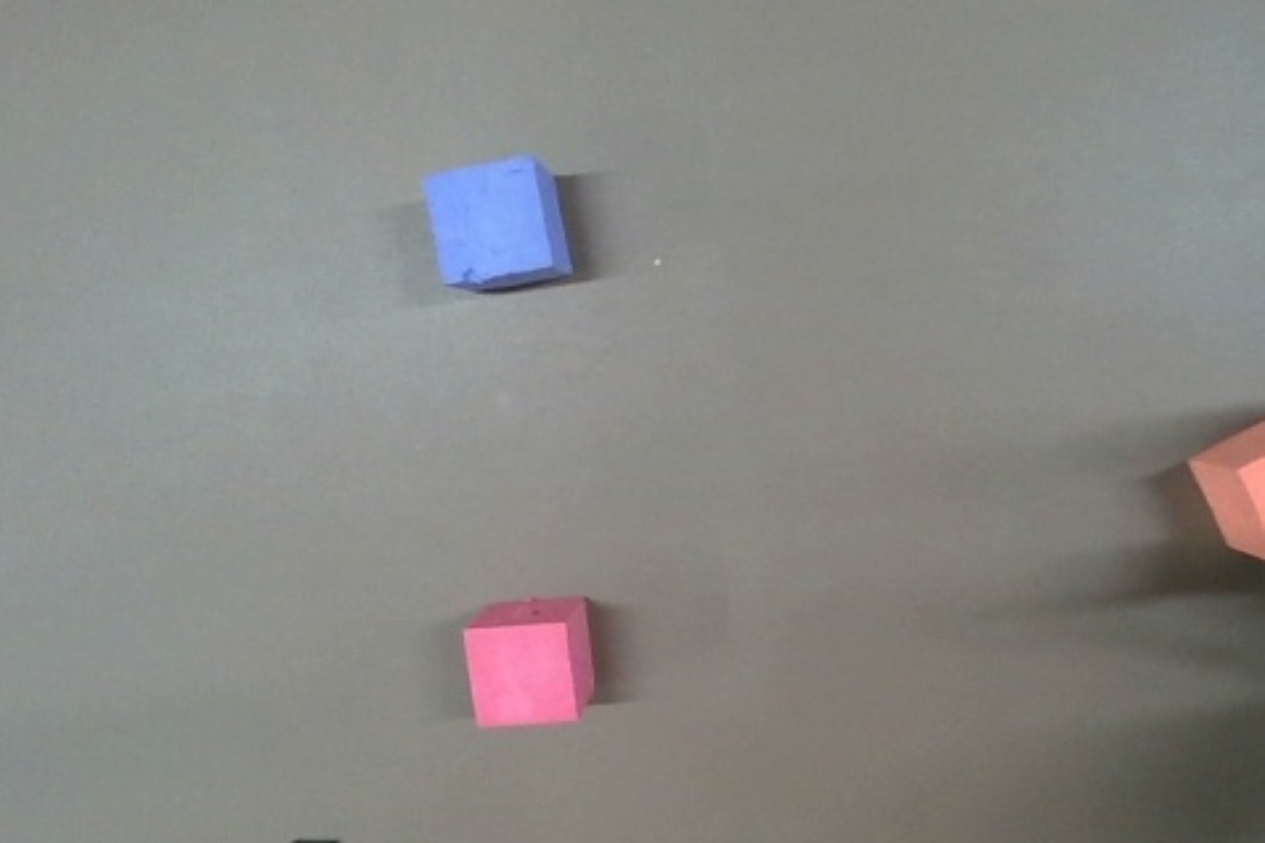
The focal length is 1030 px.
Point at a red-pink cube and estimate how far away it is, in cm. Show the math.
Position in the image: (526, 648)
Edge pixels: (469, 668), (591, 657)
Size in the image = sqrt((591 - 469)^2 + (668 - 657)^2) = 122 px
Actual size ≈ 7.0 cm
Depth = focal length * actual size / size in the image = 1030 * 7.0 / 122 = 59.1 cm
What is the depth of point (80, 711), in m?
0.665
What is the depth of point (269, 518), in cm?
63.9
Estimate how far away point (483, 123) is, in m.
0.596
